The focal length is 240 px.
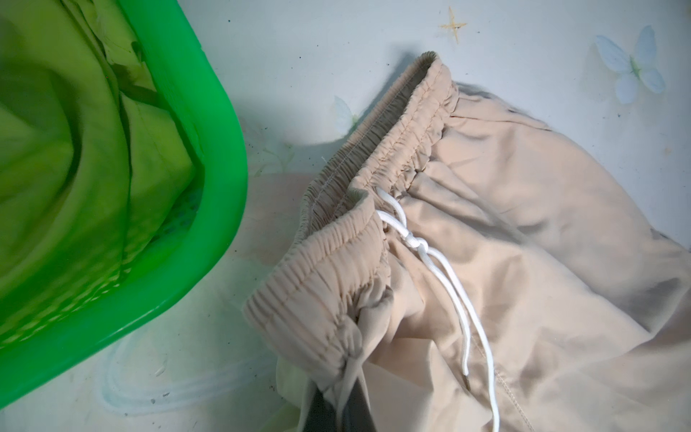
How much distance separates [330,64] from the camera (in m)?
0.219

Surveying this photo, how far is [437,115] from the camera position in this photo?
0.721 feet

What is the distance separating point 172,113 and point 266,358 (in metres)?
0.184

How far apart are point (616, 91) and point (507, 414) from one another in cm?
37.9

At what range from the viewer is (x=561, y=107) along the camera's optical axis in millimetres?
280

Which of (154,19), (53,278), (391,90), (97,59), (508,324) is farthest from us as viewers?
(391,90)

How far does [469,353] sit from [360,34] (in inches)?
11.02

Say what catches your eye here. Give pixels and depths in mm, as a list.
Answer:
- bright green basket (224, 187): 107 mm
- lime green shorts (56, 187): 132 mm

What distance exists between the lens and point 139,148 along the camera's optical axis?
15.7 cm

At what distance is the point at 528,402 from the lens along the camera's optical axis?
20.6cm

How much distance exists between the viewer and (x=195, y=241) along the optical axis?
0.104 m

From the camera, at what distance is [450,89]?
0.225 metres

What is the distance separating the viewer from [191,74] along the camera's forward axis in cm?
10.4

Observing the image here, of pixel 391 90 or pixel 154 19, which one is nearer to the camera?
pixel 154 19

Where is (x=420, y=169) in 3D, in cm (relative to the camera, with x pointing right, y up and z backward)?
(7.4, 5.3, -21.4)

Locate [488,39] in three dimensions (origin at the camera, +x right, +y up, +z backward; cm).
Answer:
(16.2, 19.4, -26.0)

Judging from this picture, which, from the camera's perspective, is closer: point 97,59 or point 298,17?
point 97,59

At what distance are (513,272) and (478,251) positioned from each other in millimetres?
35
